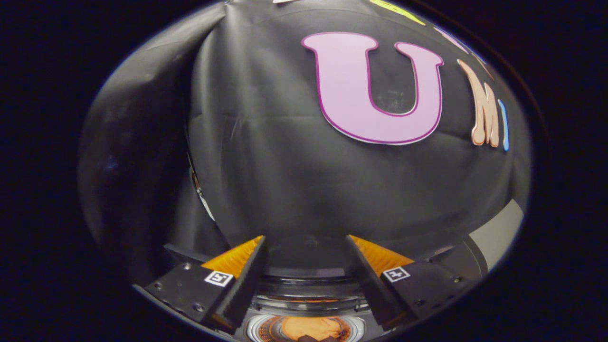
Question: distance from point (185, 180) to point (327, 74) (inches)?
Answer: 15.0

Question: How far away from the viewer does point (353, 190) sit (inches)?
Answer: 14.0

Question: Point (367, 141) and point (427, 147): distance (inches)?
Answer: 6.0

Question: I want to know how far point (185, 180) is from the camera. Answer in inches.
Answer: 10.0

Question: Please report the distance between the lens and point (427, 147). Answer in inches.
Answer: 10.7

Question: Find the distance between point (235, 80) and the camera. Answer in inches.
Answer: 9.1

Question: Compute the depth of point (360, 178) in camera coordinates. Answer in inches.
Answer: 13.4

